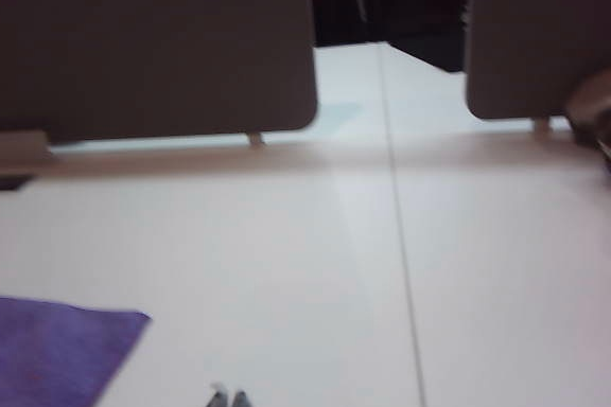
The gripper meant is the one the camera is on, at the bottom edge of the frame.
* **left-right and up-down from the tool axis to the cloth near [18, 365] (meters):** left by 0.193; down by 0.214
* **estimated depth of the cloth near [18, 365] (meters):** 0.371
